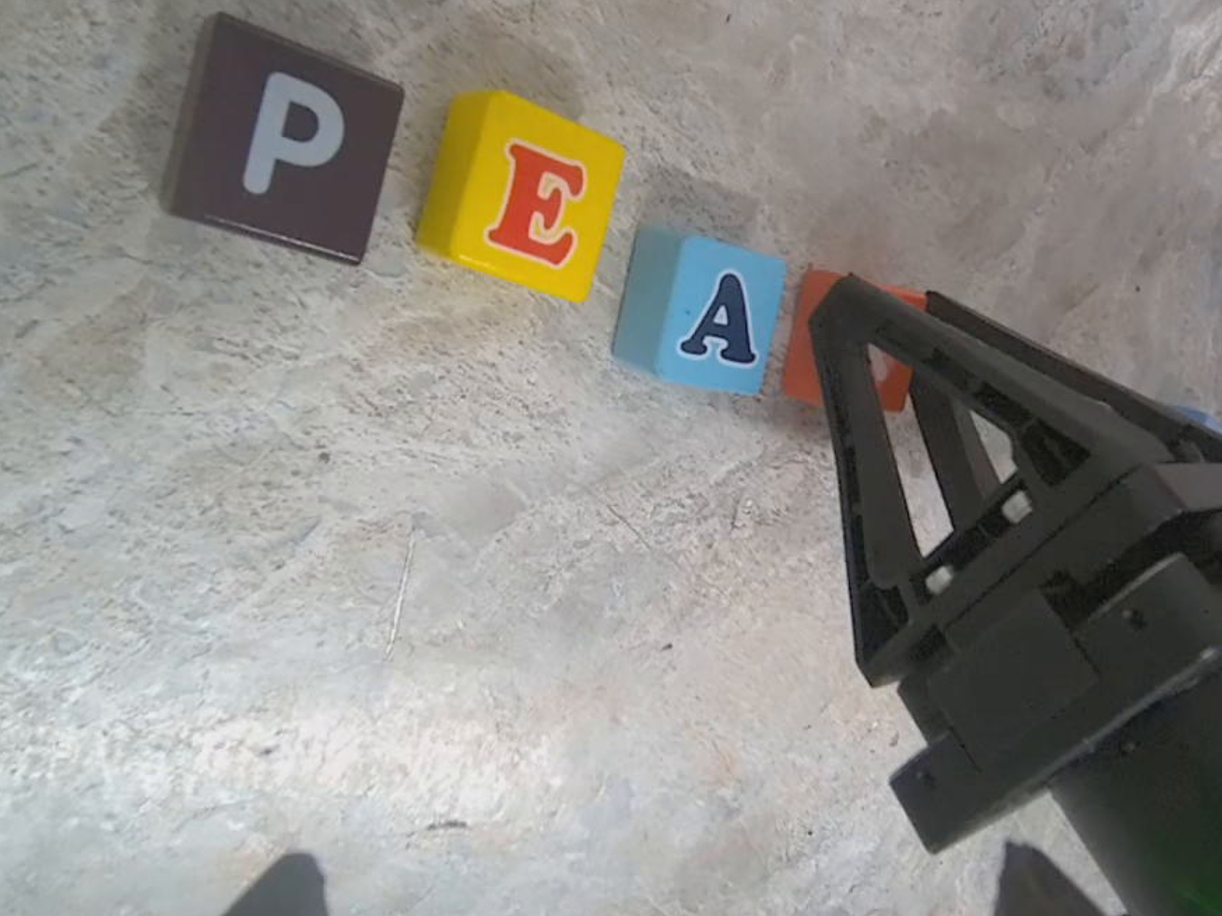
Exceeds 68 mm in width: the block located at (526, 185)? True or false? False
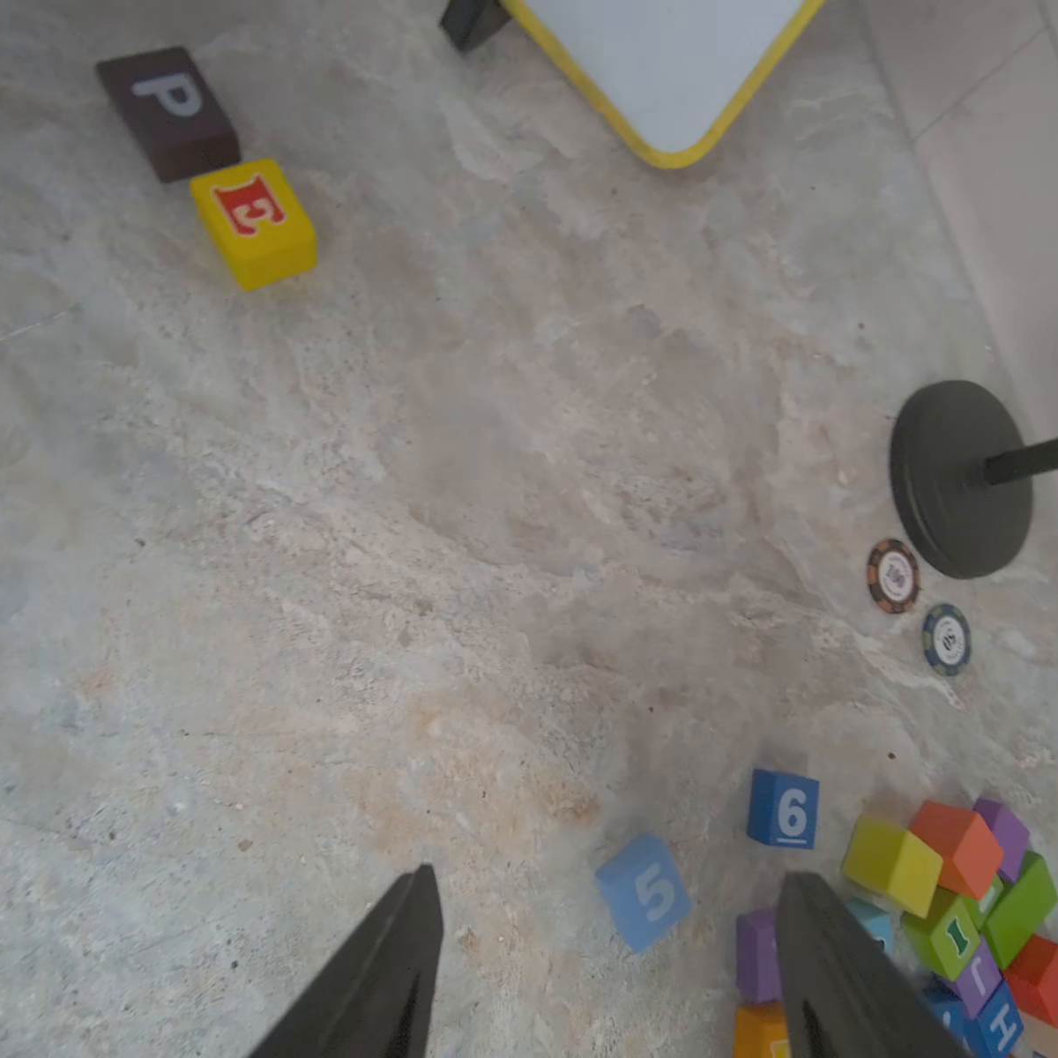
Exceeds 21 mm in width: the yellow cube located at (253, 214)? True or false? True
